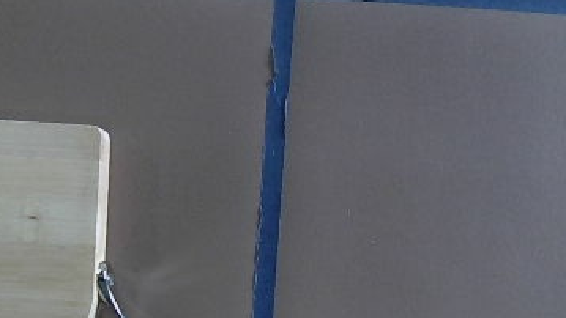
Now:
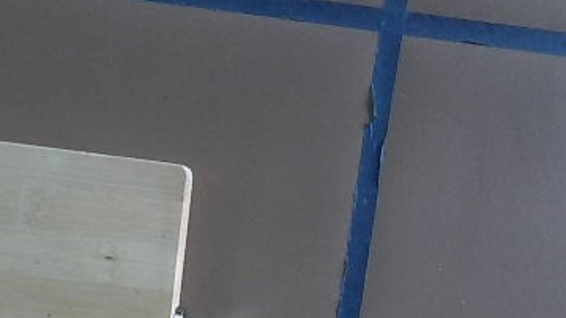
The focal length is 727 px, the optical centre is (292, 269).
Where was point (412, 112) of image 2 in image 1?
[310, 67]
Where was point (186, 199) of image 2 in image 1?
[103, 158]
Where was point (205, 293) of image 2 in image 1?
[129, 249]
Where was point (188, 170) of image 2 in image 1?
[103, 131]
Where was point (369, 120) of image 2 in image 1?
[271, 77]
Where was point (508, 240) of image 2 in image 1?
[410, 179]
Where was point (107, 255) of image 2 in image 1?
[32, 215]
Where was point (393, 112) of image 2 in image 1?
[293, 68]
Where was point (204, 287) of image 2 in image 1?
[128, 243]
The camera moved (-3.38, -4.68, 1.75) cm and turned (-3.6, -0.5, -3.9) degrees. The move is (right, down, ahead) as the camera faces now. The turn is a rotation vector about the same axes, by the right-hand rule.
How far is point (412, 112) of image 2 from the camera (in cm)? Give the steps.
In image 1: (310, 67)
Lens distortion: small
Without the rotation = (310, 67) rotated by (3.6, 0.5, 3.9) degrees = (332, 19)
Shift in y = 19 − 112 = -93 px
Pixels from centre = 19 − 269 = -250 px
Depth = (focal length × move down − pixels from centre × move ahead) / shift = (727 × (-4.68) − (-250) × 1.75) / (-93) = (-3402.36 − (-437.5)) / (-93) = -2964.86 / (-93) = 31.9 cm
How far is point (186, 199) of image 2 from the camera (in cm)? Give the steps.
In image 1: (103, 158)
Lens distortion: small
Without the rotation = (103, 158) rotated by (3.6, 0.5, 3.9) degrees = (117, 98)
Shift in y = 98 − 199 = -101 px
Pixels from centre = 98 − 269 = -171 px
Depth = (focal length × move down − pixels from centre × move ahead) / shift = (727 × (-4.68) − (-171) × 1.75) / (-101) = (-3402.36 − (-299.25)) / (-101) = -3103.11 / (-101) = 30.7 cm
